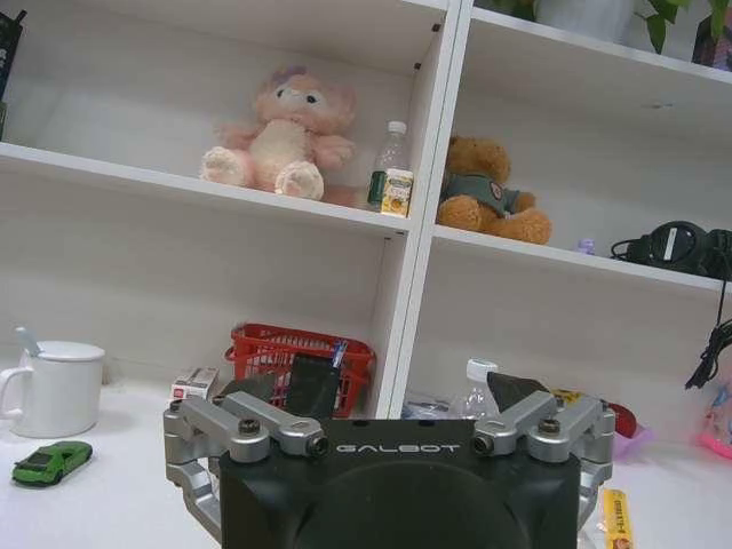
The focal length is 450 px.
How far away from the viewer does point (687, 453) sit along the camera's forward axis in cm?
93.7

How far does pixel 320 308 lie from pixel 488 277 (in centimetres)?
36.3

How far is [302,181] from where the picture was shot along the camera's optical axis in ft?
2.259

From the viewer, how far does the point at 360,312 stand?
93.1 centimetres

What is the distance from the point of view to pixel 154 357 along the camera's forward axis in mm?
891

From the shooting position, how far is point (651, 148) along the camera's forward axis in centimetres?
98.8

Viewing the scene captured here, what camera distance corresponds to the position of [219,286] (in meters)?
0.898

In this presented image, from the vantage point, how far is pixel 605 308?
0.989 meters

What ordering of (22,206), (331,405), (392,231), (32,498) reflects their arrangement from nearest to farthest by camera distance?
(32,498)
(331,405)
(392,231)
(22,206)

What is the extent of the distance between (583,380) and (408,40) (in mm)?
792

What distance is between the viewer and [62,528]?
36.9 centimetres

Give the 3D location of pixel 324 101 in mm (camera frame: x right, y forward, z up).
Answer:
(-68, 816, 323)

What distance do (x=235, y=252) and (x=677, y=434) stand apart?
1065 mm

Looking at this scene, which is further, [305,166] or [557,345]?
[557,345]

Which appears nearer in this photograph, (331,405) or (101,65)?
(331,405)

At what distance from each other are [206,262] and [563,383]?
803mm

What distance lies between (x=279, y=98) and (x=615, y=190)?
29.20 inches

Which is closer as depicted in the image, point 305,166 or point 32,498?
point 32,498

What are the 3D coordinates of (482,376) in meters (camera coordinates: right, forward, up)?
(0.128, 0.475, -0.104)

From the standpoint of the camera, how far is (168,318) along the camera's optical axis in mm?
891

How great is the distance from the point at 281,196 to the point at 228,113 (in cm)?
33.8

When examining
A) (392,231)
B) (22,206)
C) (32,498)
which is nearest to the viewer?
(32,498)

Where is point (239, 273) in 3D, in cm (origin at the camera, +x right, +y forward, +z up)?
(-24.4, 90.1, 0.9)
